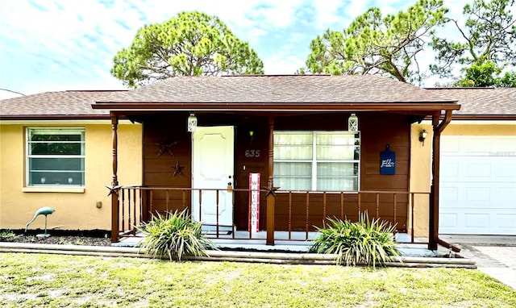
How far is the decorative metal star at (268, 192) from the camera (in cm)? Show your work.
Endpoints: (260, 188), (278, 188)
True size ≈ 29.5 cm
Size in pixels = 278 - 260 = 18 px
Focal length ≈ 320 px
Distance = focal length * true size / size in pixels = 320 * 29.5 / 18 = 524.4 cm
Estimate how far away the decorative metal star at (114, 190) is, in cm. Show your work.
Endpoints: (105, 187), (121, 187)
True size ≈ 26.7 cm
Size in pixels = 121 - 105 = 16 px
Distance = focal length * true size / size in pixels = 320 * 26.7 / 16 = 534.0 cm
